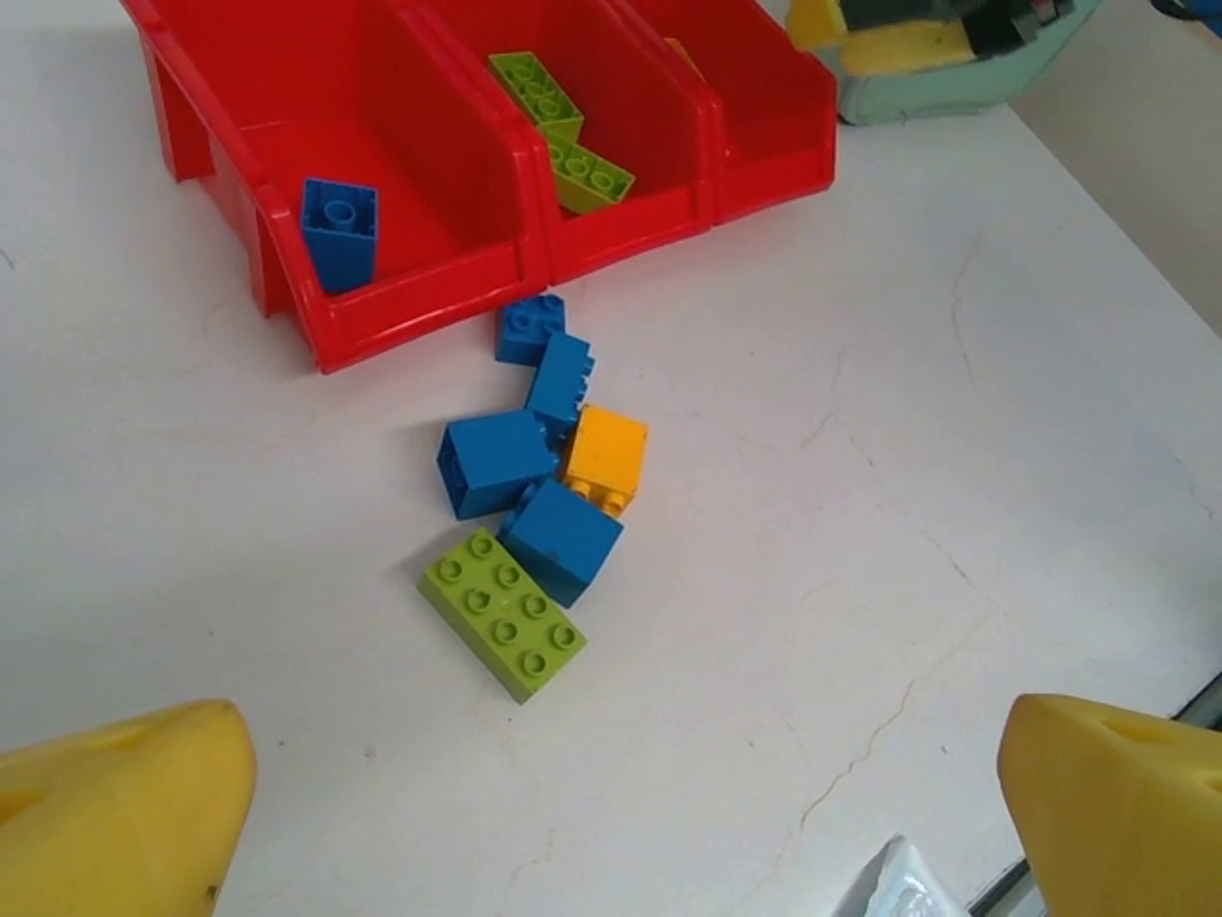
Q1. For a two-finger grasp, how wide is the blue brick seen at (562,539), in cm? Answer in a sentence.
A1. I'd estimate 4.1 centimeters.

Q2. Tell me if the green lego seen at (478,587) is wider than 2 centimeters. (yes/no)
A2. Yes

Q3. How big is the green lego seen at (478,587) along its longest side, in cm? Tell me briefly.
A3. Around 6.0 centimeters, longest side.

Q4. Depth check: which is nearer the camera, the green brick seen at (520,71) or the blue brick seen at (562,539)? Answer in a sentence.
A4. It looks like the blue brick is nearer.

